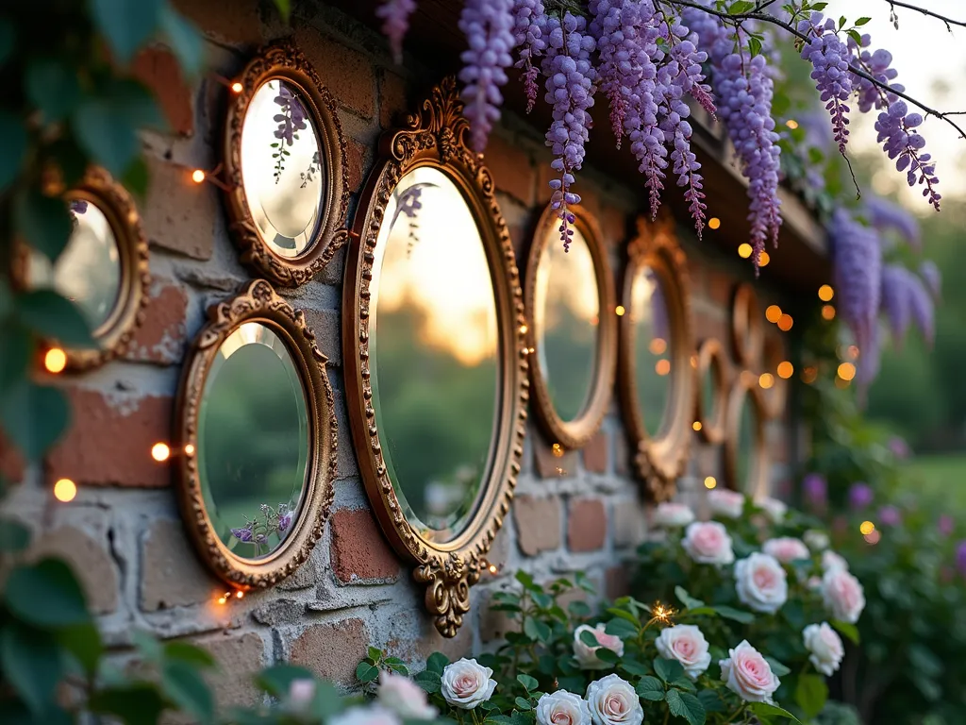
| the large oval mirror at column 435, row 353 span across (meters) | 0.25 |
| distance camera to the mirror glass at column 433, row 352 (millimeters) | 2016 |
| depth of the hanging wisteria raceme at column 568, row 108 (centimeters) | 178 |
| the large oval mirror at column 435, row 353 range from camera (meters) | 2.02 |
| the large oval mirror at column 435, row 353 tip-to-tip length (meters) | 0.76 |
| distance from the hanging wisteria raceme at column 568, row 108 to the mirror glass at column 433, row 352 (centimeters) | 42 |
